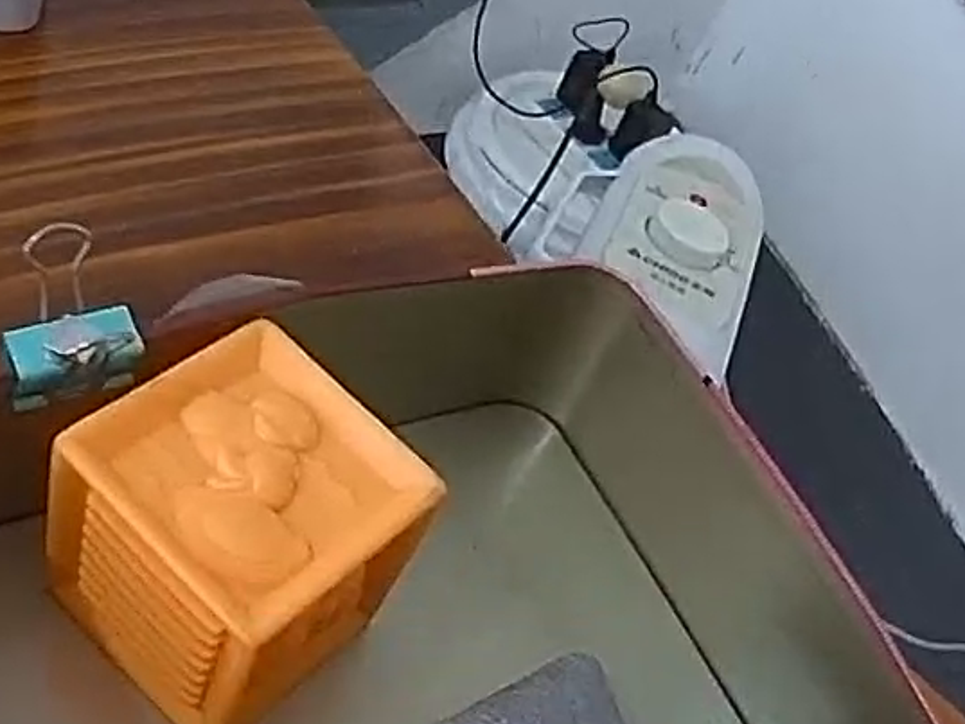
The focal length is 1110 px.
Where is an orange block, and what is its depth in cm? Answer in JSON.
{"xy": [234, 512], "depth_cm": 19.2}
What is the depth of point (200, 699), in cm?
20.8
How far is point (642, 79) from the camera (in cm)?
104.5
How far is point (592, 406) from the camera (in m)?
0.285
